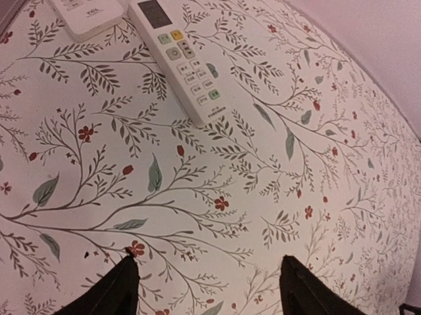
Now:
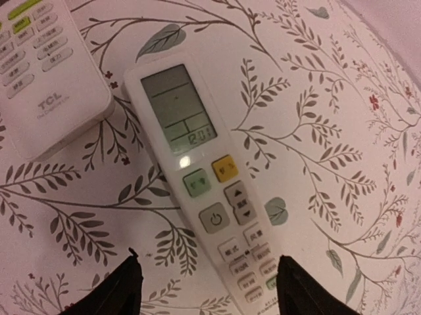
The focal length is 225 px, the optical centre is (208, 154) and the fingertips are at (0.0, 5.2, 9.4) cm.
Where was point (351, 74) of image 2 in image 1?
[252, 13]
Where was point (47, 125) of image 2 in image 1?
[91, 20]
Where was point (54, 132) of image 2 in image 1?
[95, 22]
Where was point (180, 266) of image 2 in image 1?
[157, 94]
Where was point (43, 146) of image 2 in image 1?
[88, 27]
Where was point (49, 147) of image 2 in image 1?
[91, 28]
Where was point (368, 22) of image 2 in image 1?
out of view
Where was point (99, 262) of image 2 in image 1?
[108, 92]
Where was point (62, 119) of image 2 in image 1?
[99, 18]
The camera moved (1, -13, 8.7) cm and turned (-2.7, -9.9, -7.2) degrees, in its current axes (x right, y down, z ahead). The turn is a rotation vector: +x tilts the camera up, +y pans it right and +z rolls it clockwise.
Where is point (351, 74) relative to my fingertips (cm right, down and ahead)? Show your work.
Same point in image 1: (252, 13)
Lens distortion: too large to triangulate
Estimated depth ≈ 15.3 cm
Right of the camera ≈ 11.9 cm
Down from the camera ≈ -6.7 cm
From the fingertips = (right, down, depth) − fingertips = (11.9, -6.7, 15.3) − (0.0, 5.2, 9.4) = (11.9, -11.9, 5.9) cm
Would the fingertips close on that exact spot? no
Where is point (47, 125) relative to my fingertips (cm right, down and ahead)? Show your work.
Same point in image 1: (91, 20)
Lens distortion: too large to triangulate
Estimated depth ≈ 8.3 cm
Right of the camera ≈ -7.3 cm
Down from the camera ≈ -1.3 cm
From the fingertips = (right, down, depth) − fingertips = (-7.3, -1.3, 8.3) − (0.0, 5.2, 9.4) = (-7.3, -6.5, -1.1) cm
Would the fingertips close on that exact spot? no
